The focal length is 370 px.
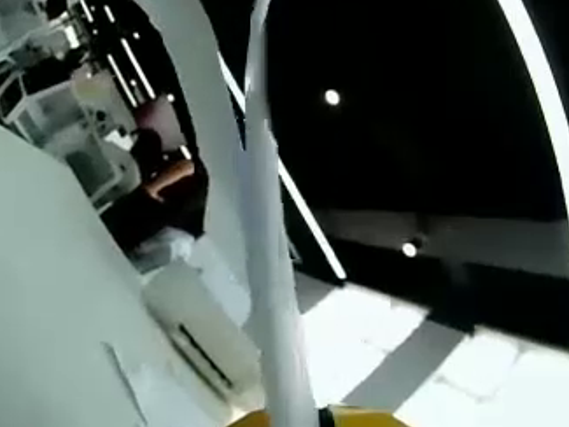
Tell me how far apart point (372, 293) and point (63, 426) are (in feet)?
15.62

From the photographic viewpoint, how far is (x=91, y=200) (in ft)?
7.29

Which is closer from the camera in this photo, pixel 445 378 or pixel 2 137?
pixel 2 137

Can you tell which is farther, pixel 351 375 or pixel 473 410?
pixel 351 375

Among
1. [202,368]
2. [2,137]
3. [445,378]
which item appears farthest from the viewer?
[445,378]

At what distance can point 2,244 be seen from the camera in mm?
220

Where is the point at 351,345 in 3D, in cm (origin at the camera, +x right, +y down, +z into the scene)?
(73.1, 147.0, 388.7)

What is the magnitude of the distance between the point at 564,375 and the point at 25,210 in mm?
3229

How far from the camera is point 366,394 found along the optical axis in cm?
309.0

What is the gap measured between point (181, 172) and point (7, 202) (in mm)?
1921

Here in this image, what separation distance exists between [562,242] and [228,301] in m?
2.28

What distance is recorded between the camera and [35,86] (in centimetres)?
201.3

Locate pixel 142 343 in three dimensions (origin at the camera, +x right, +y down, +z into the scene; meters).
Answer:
(-0.207, 0.184, 0.482)

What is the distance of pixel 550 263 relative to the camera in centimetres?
219.4

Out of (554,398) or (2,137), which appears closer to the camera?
(2,137)

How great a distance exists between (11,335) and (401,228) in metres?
3.60

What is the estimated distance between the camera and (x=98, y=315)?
36.7 cm

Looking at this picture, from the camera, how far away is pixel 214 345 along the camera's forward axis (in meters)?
0.89

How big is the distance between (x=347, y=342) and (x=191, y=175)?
8.932 feet

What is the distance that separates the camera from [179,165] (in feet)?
7.06

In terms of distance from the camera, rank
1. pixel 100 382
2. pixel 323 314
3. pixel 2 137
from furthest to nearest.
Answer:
pixel 323 314 > pixel 2 137 > pixel 100 382

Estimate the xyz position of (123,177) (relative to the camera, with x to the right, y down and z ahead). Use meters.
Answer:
(-1.144, -0.262, 2.442)

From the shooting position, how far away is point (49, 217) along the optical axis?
16.24 inches
